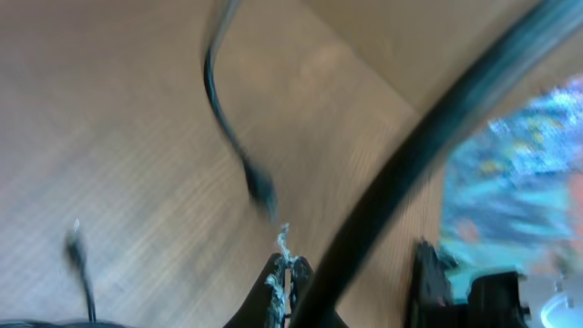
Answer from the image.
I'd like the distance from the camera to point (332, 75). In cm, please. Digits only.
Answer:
66.1
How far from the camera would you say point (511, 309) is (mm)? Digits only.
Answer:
311
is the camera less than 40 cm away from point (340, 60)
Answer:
No.
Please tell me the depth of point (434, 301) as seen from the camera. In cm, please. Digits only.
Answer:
45.0
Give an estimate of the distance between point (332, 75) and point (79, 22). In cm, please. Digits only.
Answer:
46.0
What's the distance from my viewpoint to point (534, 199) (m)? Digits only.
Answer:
0.845
